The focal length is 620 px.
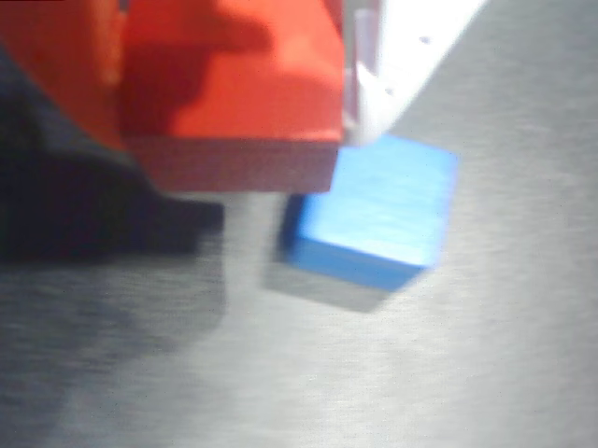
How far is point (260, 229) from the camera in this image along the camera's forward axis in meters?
0.15

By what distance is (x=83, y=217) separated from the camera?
0.15 meters

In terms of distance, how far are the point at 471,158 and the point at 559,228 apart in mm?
30

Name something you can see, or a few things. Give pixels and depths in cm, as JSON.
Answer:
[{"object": "blue cube", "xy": [373, 214], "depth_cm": 12.6}]

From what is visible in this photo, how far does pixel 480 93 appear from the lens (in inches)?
6.78

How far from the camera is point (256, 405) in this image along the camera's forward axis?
0.453 ft

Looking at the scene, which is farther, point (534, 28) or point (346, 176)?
point (534, 28)

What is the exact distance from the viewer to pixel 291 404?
5.47 inches

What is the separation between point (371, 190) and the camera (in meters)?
0.13

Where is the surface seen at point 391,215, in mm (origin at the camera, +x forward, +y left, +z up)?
(127, -15, 1)

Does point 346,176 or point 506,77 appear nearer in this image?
point 346,176

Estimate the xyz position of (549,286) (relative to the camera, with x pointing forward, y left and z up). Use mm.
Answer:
(156, -59, -17)

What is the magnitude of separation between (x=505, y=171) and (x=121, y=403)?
0.374 feet

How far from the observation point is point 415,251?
12.5 centimetres

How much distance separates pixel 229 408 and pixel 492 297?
7.0 centimetres

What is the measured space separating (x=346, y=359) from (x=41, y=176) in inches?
3.48

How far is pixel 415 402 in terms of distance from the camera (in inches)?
5.58
